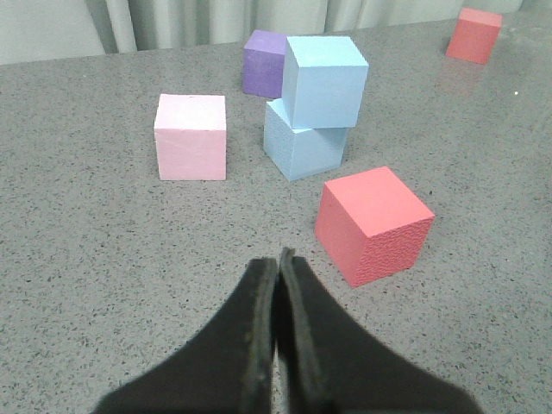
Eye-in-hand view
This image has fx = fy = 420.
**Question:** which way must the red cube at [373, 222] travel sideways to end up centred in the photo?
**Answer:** left

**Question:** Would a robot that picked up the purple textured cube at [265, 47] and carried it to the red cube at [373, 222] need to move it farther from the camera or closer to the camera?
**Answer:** closer

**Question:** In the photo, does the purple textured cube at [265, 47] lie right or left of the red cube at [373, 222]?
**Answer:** left

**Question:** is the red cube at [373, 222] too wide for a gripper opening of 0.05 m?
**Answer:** yes

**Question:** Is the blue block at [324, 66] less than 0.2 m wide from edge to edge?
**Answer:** yes

